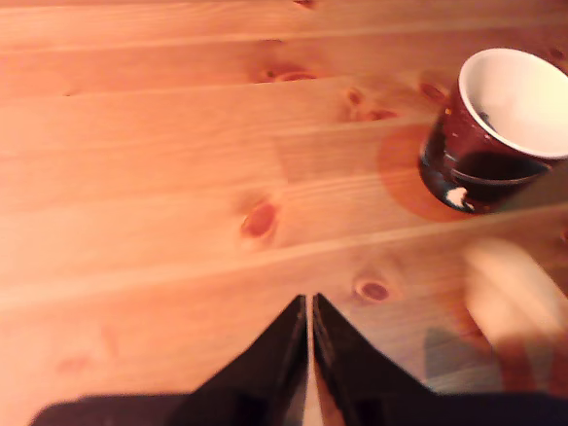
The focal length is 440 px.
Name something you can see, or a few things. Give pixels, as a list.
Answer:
- cup (507, 130)

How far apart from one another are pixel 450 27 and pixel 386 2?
6.3cm

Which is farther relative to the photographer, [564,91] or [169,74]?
[169,74]

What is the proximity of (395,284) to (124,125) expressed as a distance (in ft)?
0.687

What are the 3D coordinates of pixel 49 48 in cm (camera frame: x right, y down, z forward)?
(-17.2, -12.1, 32.5)

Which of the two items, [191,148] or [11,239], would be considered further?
[191,148]

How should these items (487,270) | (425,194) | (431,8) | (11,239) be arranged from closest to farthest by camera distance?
(11,239), (487,270), (425,194), (431,8)

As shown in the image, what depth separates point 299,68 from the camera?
352 mm

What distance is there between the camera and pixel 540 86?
28.2 cm

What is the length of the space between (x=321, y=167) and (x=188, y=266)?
0.115m

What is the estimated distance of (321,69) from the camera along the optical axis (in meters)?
0.355

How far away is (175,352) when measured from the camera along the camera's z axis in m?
0.241

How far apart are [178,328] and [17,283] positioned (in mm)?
92

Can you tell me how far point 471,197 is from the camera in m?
0.294

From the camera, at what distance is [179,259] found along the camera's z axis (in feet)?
0.872

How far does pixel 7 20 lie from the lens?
1.089ft

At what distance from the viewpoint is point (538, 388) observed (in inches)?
10.21

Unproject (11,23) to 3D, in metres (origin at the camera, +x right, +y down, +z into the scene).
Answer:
(-0.204, -0.142, 0.331)
